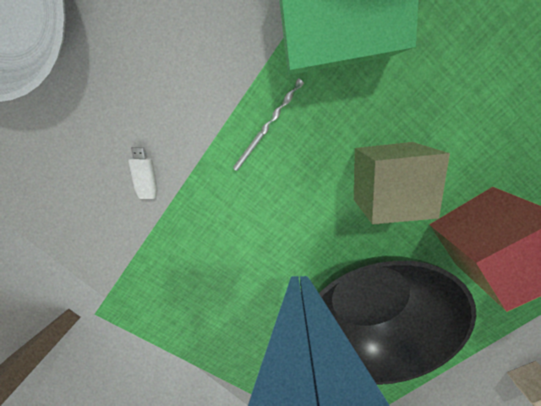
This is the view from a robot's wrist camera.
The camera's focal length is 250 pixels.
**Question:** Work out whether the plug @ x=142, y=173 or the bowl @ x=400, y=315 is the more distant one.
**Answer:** the bowl

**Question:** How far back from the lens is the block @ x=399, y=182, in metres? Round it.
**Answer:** 0.12 metres

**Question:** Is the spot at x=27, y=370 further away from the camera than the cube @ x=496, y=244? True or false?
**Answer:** true

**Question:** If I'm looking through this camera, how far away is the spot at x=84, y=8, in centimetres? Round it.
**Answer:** 13 centimetres

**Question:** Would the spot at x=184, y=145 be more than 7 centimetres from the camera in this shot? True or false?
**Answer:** true

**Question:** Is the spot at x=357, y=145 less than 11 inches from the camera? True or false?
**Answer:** true

